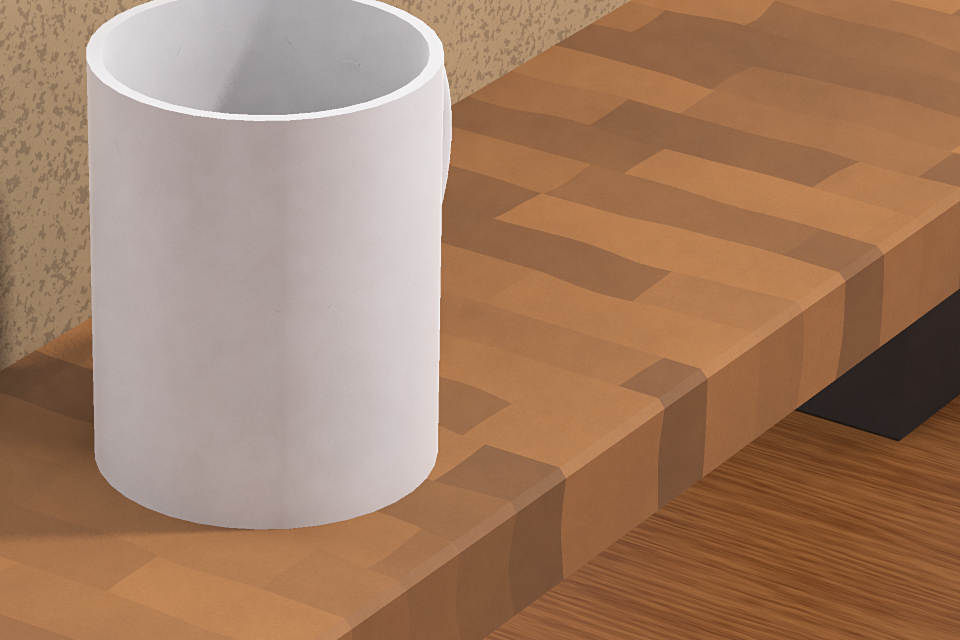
**Question:** How far do you reckon point <444, 244> is from point <144, 435>? I need it in cm. Roughly is fine.
**Answer:** 16

**Question:** Tell me the distance between the mug at pixel <266, 256> and point <662, 448>. I need it in cm. Roughly is fine.
**Answer:** 13

**Question:** what is distance between point <818, 475> and point <151, 72>
I need it in cm. Roughly is fine.
**Answer:** 197

**Question:** camera to the mug at pixel <266, 256> distance pls
I need it in cm. Roughly is fine.
**Answer:** 95

**Question:** Point <144, 435> and point <818, 475>: how much farther off is the second one? I need it in cm. Roughly is fine.
**Answer:** 196

**Question:** How much distance separates the camera from point <444, 244>? I need it in cm. Roughly is fine.
**Answer:** 111

**Question:** how far away is point <151, 72> from the camera in this shot
I need it in cm. Roughly is fine.
**Answer:** 100

